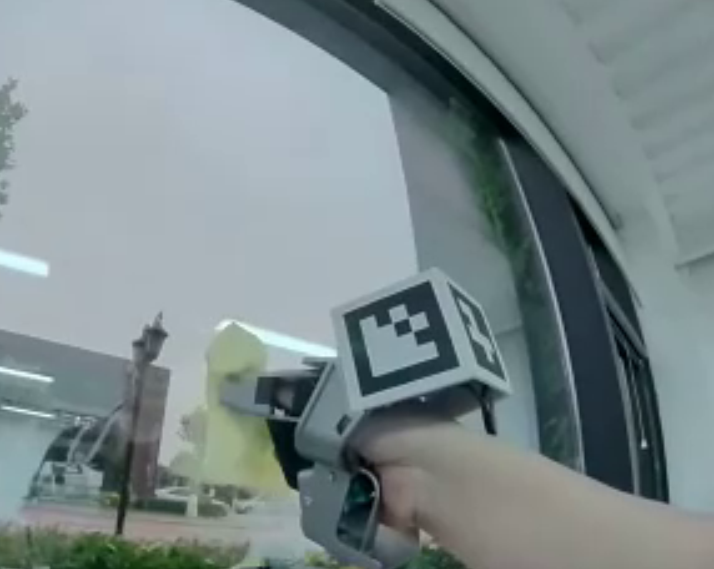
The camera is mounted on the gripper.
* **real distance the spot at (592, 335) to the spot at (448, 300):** 0.988 meters
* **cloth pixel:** (228, 435)
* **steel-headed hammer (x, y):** Not in this picture
